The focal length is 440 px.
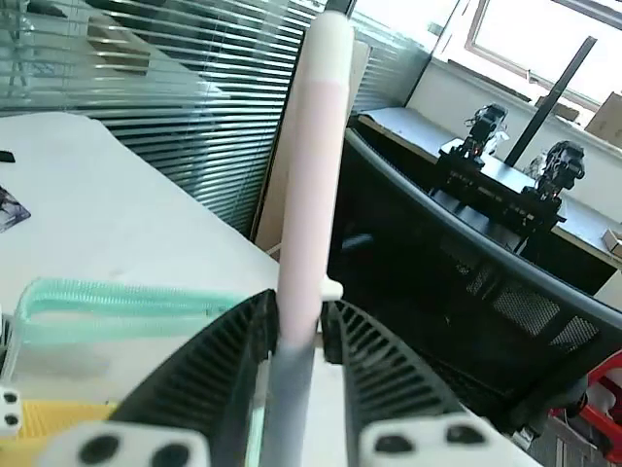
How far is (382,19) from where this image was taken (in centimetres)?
136.0

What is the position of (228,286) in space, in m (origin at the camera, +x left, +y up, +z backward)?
(0.118, -0.068, -0.563)

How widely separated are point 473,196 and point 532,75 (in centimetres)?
83.1

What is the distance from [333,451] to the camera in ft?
1.399

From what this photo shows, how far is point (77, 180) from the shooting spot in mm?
617

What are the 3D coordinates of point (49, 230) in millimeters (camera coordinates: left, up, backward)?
(322, 4, -522)

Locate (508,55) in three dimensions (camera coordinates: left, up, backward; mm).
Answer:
(-759, 717, -1775)

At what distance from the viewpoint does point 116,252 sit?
535 millimetres

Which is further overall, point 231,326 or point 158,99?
point 158,99

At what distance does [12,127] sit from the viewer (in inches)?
25.82

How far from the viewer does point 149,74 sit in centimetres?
86.4

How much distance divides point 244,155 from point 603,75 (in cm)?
146.7

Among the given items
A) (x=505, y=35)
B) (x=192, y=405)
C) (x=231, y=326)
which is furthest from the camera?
(x=505, y=35)

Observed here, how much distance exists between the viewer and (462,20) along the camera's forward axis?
181.5cm

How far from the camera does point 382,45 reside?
1442mm

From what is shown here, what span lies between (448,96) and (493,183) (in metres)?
0.766

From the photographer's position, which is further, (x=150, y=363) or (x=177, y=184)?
(x=177, y=184)

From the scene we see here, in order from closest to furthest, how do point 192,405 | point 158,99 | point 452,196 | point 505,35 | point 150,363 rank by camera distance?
point 192,405, point 150,363, point 158,99, point 452,196, point 505,35

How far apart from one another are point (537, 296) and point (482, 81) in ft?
4.630

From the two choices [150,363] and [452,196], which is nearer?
[150,363]

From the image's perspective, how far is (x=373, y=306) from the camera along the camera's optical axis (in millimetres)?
753

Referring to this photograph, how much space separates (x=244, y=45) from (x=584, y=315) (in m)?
0.883

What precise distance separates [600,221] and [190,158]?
1.458 m
